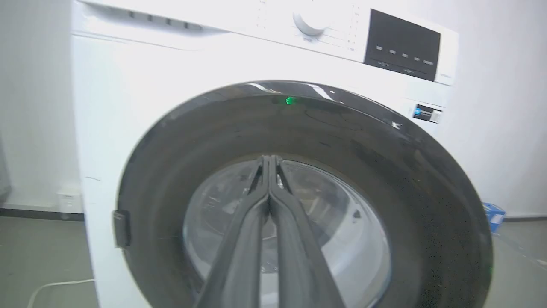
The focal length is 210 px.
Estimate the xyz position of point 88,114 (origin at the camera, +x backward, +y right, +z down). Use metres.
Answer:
(-0.255, -0.236, -0.063)

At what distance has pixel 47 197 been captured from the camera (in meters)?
0.769

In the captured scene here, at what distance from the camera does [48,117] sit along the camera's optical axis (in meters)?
0.701

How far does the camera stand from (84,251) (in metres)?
0.683

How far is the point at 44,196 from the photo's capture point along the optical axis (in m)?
0.766

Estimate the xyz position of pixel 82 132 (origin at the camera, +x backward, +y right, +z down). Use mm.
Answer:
(-261, -248, -41)

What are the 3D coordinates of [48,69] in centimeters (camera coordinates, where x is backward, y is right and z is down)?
(-64.5, -75.0, -31.6)

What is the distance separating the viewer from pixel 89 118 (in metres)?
0.256

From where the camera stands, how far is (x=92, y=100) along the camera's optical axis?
9.88 inches

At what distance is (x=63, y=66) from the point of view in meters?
0.652

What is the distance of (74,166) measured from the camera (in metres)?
0.778

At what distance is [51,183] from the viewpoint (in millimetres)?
765

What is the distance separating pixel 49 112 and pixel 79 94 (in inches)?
28.48
